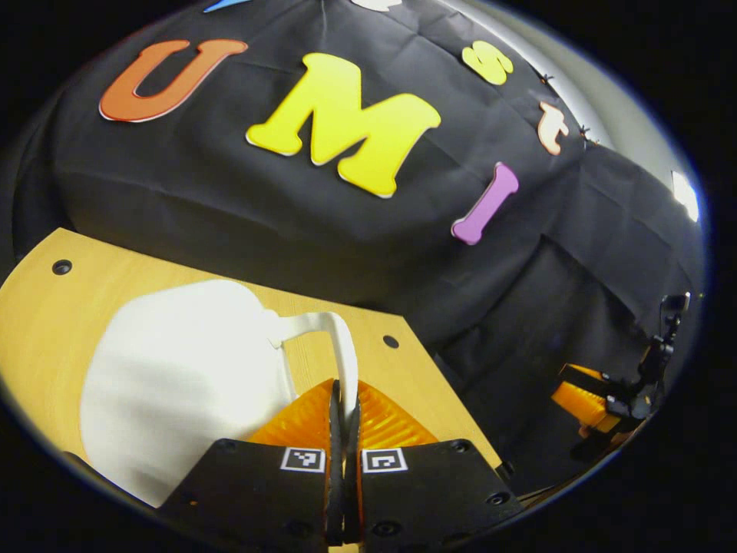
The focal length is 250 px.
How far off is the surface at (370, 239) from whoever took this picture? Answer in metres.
Looks like 0.562 m.
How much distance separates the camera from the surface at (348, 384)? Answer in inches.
4.3 in.
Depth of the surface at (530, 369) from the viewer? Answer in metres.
Somewhere near 0.754 m.
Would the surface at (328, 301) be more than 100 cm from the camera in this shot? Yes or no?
no
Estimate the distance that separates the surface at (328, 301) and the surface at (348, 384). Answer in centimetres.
Just about 53.5 cm.
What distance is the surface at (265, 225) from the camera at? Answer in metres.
The camera is 0.448 m from the surface at (265, 225).
